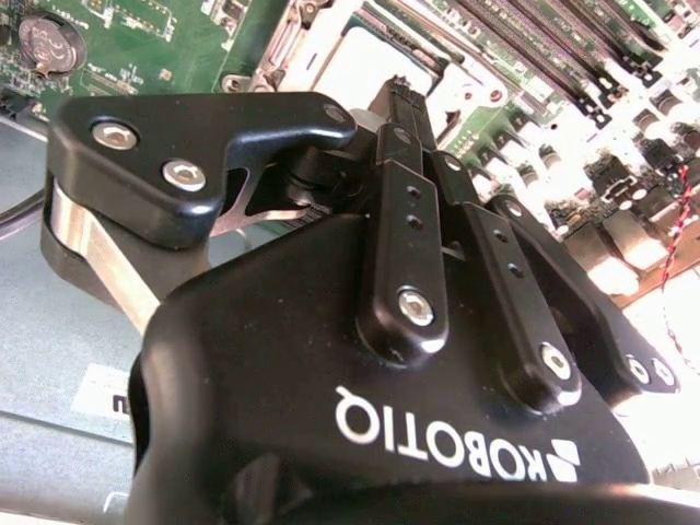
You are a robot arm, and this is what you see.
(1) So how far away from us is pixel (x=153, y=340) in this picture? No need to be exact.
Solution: Approximately 6 cm.
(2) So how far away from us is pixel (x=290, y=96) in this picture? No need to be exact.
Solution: Approximately 12 cm.
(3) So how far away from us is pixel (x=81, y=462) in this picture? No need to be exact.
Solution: Approximately 14 cm.
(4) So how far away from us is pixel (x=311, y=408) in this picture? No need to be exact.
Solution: Approximately 6 cm.
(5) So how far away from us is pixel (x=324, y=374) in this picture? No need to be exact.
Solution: Approximately 7 cm.
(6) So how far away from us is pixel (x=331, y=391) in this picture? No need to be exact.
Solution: Approximately 7 cm.
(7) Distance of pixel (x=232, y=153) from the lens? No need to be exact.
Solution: Approximately 10 cm.
